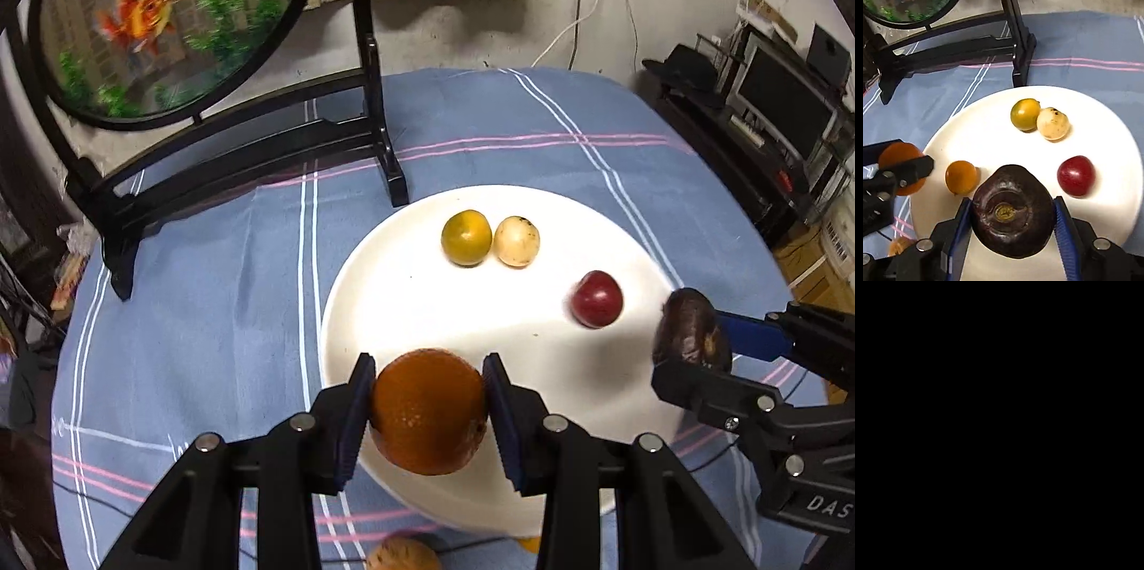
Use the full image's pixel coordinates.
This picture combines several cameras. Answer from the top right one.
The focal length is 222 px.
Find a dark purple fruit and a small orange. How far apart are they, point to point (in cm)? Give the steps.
Dark purple fruit: pixel (1013, 214), depth ≈ 10.1 cm
Small orange: pixel (961, 177), depth ≈ 23.8 cm
Difference in the image plane ≈ 5.8 cm
Depth difference = 23.8 − 10.1 = 13.7 cm
Straight-line distance = √(difference in the image plane² + depth difference²) = √(5.8² + 13.7²) = 14.9 cm
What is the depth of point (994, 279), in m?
0.176
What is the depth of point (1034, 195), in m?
0.105
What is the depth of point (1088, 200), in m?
0.211
